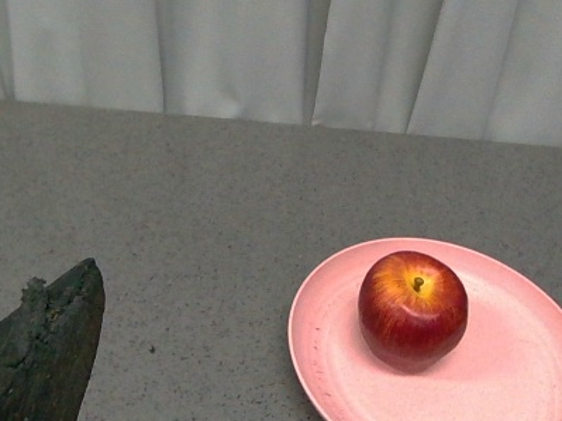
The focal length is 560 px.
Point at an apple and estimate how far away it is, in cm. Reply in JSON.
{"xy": [411, 303], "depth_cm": 39.1}
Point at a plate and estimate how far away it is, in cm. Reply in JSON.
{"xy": [499, 416], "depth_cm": 39.4}
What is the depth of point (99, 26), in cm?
71.1
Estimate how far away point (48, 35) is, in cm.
72.4
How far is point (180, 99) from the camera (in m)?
0.764
